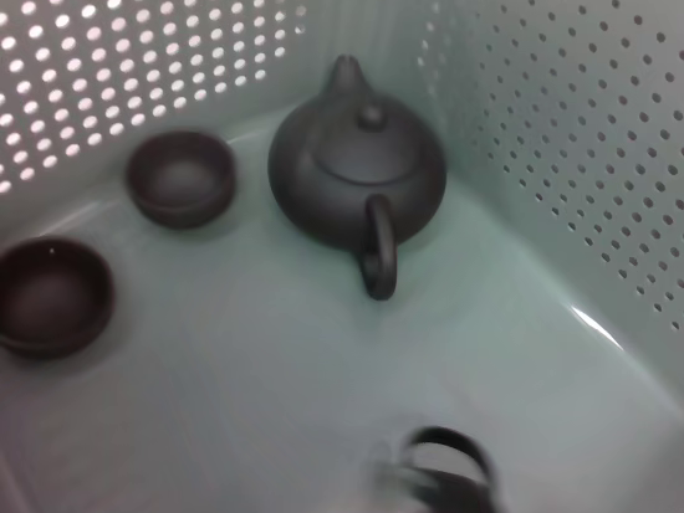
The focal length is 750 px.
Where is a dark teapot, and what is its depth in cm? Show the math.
Position in the image: (357, 175)
Edges: (292, 112), (420, 230)
Apparent size = sqrt((420 - 292)^2 + (230 - 112)^2) = 174 px
Physical size: about 8.2 cm
Distance from the camera = focal length * physical size / apparent size = 750 * 8.2 / 174 = 35.3 cm
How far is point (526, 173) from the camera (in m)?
0.348
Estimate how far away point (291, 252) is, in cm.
35.2
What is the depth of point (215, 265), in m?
0.342
